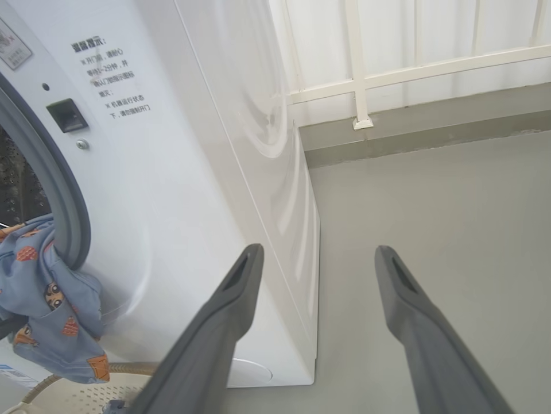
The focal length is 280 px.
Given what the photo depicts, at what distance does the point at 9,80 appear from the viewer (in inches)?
8.13

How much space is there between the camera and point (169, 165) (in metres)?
0.209

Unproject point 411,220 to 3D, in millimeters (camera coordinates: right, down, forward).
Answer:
(336, 35, 667)

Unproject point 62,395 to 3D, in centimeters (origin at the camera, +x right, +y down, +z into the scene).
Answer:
(-32.2, 28.5, 44.7)

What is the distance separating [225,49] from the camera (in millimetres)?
255

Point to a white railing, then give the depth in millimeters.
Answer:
[462, 66], 803 millimeters

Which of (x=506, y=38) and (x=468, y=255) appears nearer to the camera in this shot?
(x=468, y=255)

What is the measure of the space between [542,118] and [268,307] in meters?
1.053

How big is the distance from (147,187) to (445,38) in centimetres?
101.0

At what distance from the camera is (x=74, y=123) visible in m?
0.220

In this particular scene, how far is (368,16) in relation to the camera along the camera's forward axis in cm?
82.8

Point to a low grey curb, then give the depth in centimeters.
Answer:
(460, 121), 86.1 centimeters

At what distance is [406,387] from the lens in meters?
0.393

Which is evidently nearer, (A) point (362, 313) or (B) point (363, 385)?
(B) point (363, 385)

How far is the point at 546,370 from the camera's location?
34.3cm

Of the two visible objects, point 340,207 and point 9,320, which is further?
point 340,207

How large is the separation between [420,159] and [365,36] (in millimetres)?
429

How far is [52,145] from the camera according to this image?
0.238 metres

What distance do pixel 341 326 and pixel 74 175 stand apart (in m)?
0.454
